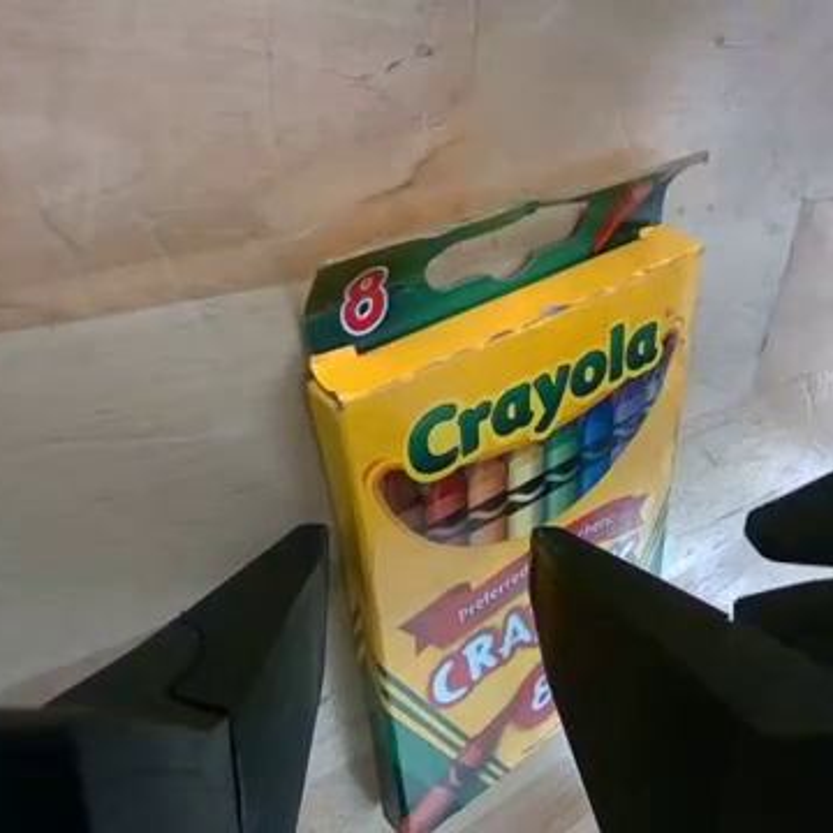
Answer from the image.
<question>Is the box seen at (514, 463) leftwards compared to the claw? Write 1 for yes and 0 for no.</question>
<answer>0</answer>
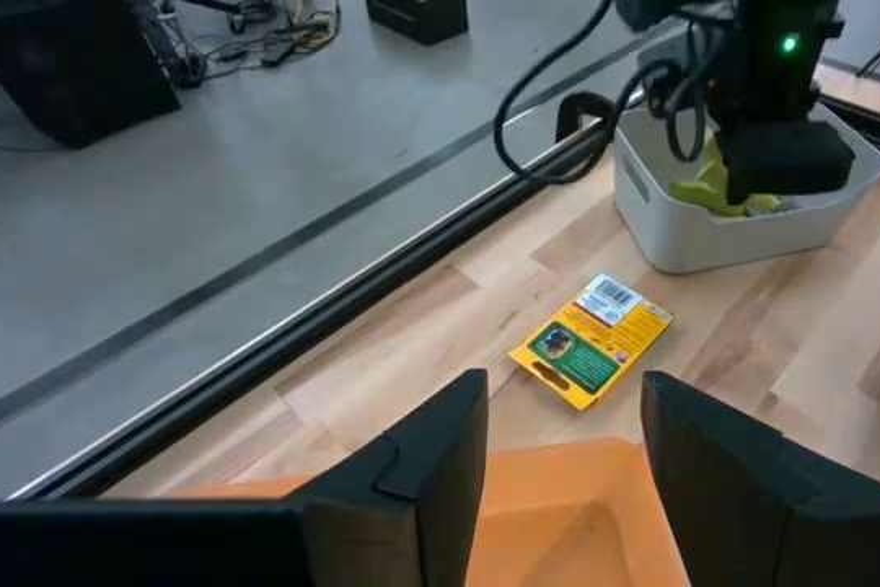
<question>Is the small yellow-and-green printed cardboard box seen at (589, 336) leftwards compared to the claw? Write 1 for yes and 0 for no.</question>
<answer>0</answer>
